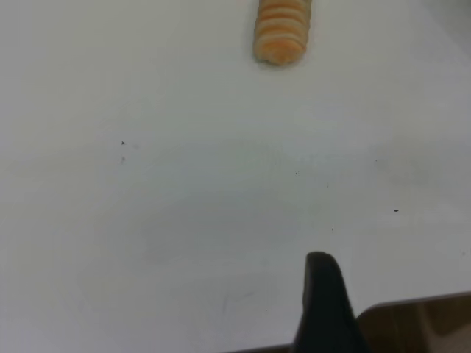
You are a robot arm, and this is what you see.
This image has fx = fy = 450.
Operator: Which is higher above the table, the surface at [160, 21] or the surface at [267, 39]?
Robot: surface at [267, 39]
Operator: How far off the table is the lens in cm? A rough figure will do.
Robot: 43
